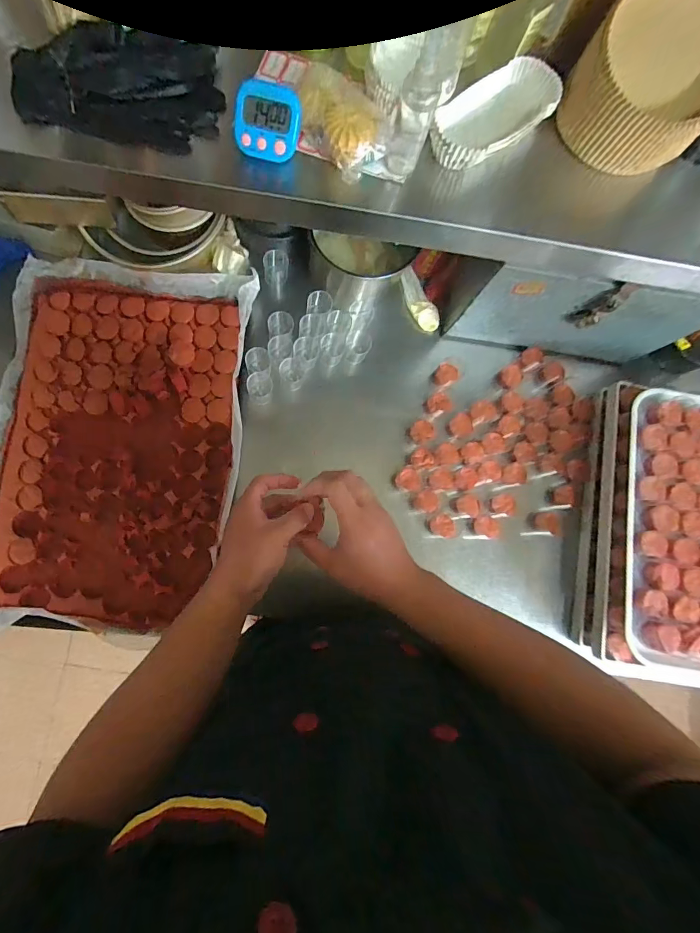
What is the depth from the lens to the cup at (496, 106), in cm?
46.7
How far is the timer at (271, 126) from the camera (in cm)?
43.6
